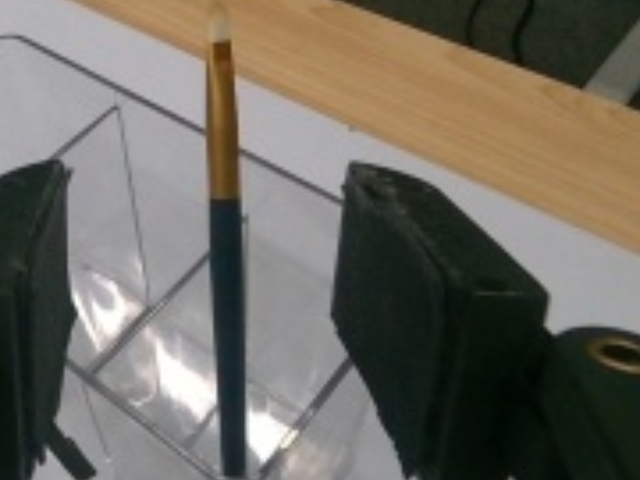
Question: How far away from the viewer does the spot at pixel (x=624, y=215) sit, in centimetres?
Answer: 34.1

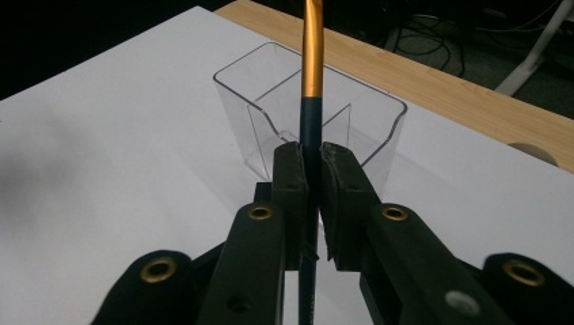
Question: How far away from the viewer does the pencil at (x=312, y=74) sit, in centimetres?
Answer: 9.5

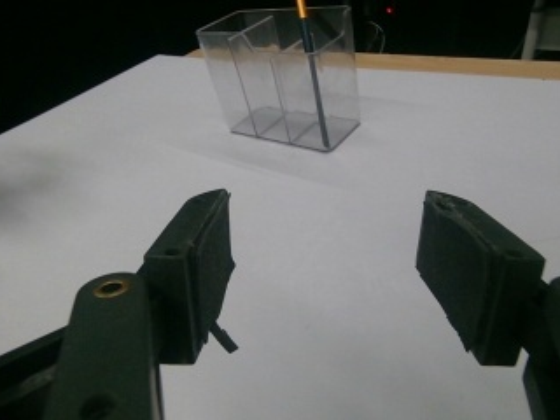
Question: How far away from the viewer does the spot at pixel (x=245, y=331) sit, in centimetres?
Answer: 21.3

